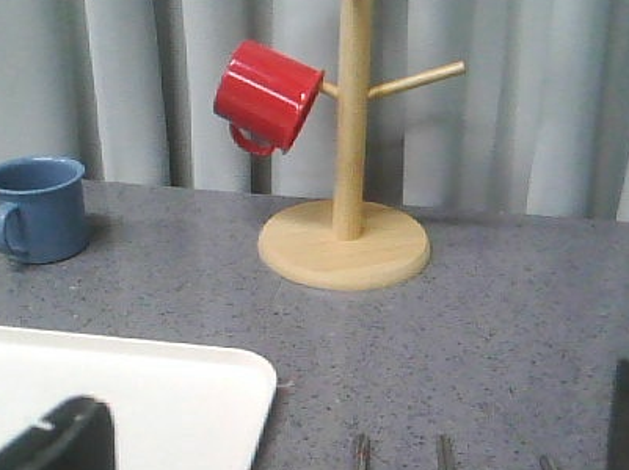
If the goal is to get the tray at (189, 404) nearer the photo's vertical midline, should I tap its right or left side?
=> left
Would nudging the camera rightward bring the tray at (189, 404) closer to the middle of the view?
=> no
